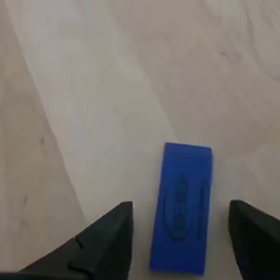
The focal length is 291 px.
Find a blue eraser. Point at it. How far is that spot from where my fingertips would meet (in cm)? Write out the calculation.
Where the fingertips would meet: at (180, 212), depth ~ 10.9 cm
Blue eraser: at (183, 206), depth ~ 10.5 cm
Ahead = object depth - fingertip depth = 10.5 - 10.9 = -0.4 cm
Right of the fingertips ~ 0.1 cm
Down from the fingertips ~ -0.3 cm
Straight-line distance = sqrt(ahead**2 + right**2 + down**2) = sqrt((-0.4)**2 + 0.1**2 + (-0.3)**2) = 0.5 cm
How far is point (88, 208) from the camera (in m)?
0.11
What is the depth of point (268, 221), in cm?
8.5
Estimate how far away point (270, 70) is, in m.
0.13
